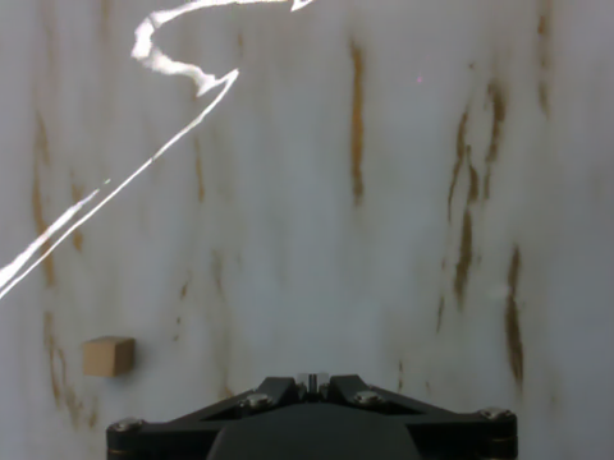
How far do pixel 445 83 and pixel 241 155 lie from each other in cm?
12.0

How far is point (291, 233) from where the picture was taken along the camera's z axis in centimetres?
32.3

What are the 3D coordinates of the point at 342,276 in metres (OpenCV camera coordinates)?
(0.019, 0.026, 0.315)

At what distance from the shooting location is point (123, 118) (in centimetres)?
35.2

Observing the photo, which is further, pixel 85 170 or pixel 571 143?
pixel 85 170

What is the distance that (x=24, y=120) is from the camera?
0.370 m

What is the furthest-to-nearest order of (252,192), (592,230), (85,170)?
(85,170) > (252,192) > (592,230)

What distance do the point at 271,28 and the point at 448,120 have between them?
0.373 ft

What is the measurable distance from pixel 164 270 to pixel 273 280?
6.7cm

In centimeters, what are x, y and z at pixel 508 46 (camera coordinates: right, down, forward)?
(10.4, -9.5, 29.6)

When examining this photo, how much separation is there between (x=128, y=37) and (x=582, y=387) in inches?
12.55

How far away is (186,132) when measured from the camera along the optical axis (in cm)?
34.1

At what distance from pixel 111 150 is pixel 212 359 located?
0.459 ft

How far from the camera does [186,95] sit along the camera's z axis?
1.123 feet

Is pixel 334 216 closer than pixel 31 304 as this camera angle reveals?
Yes

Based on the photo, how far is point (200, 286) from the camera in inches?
13.19

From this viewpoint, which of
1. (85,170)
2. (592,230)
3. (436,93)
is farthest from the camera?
(85,170)

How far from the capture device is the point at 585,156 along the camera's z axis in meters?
0.286

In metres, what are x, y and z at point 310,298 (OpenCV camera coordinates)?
(0.002, 0.038, 0.319)

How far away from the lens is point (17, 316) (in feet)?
1.198

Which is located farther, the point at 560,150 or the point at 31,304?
the point at 31,304

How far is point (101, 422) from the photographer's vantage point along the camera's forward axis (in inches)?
13.69

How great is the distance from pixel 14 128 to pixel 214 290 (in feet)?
0.554
